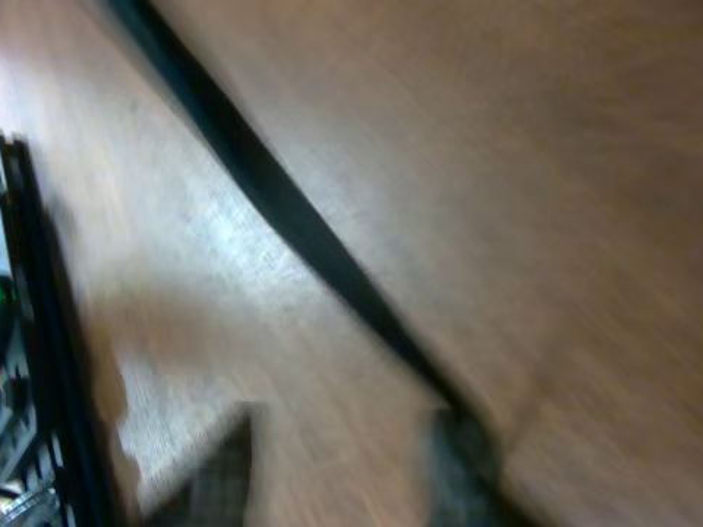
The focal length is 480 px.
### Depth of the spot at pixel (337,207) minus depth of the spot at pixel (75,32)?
-7.9 in

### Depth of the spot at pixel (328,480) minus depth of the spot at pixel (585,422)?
1.8 in

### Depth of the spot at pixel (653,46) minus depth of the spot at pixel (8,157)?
-11.2 in

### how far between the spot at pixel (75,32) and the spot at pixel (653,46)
16.6 in

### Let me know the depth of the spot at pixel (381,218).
6.6 in

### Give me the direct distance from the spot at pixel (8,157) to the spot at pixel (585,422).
18.8 in

